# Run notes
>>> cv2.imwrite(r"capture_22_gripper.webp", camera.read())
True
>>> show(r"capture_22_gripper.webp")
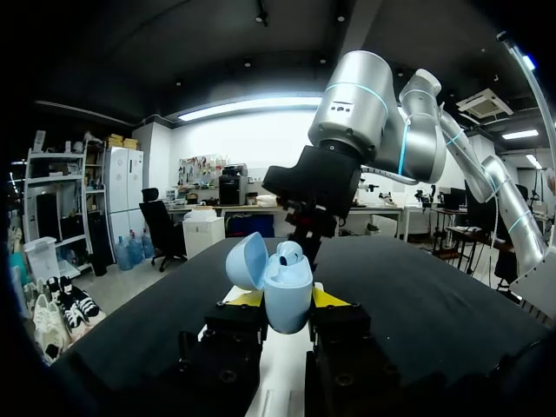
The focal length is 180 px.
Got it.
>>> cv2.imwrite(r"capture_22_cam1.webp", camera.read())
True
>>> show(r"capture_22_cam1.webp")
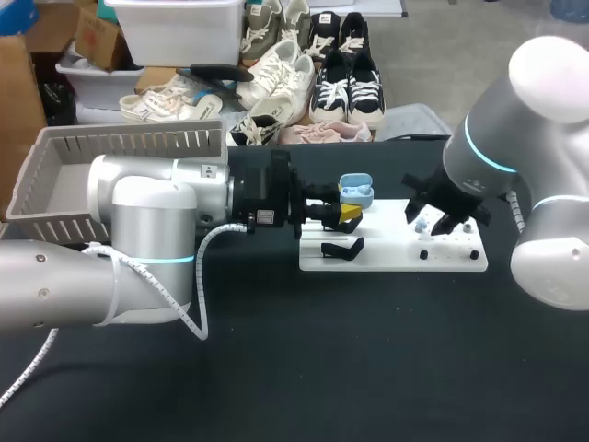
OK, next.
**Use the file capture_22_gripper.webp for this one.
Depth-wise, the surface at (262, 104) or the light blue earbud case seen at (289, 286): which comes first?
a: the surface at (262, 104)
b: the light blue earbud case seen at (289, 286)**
b: the light blue earbud case seen at (289, 286)

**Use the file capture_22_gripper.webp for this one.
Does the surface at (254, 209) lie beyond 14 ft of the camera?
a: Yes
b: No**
b: No

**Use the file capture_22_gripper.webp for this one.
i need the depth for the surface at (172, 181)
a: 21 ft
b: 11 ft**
b: 11 ft

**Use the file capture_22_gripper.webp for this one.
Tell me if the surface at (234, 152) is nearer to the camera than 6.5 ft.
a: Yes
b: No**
b: No

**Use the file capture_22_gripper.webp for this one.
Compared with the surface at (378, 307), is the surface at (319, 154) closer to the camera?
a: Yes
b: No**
a: Yes

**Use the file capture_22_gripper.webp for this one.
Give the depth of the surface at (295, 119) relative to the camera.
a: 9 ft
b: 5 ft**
a: 9 ft

